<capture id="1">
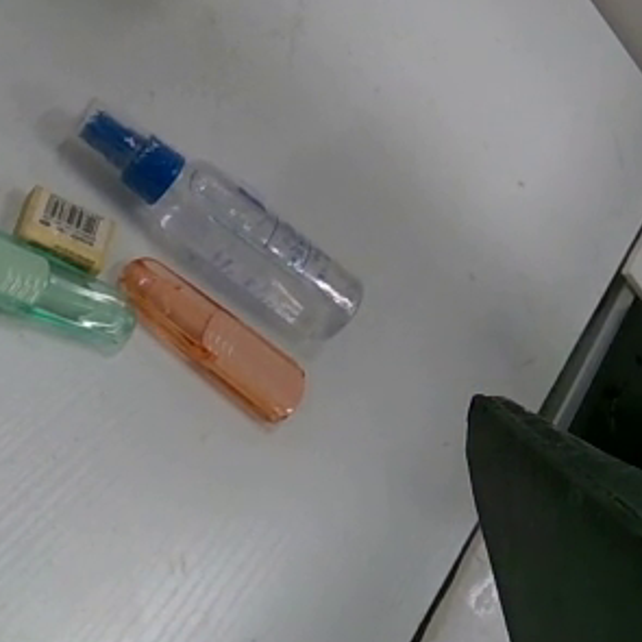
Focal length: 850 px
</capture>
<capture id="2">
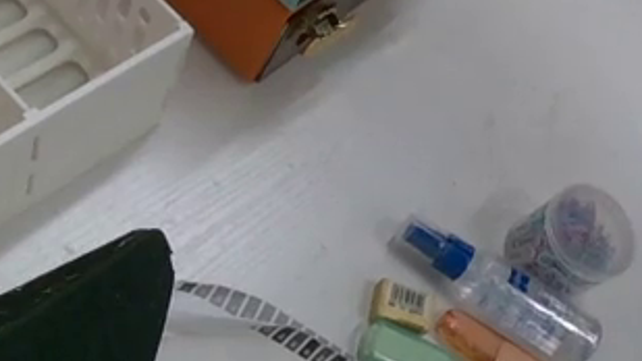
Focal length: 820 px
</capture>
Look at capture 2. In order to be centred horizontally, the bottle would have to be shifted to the left.
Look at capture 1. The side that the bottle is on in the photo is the left.
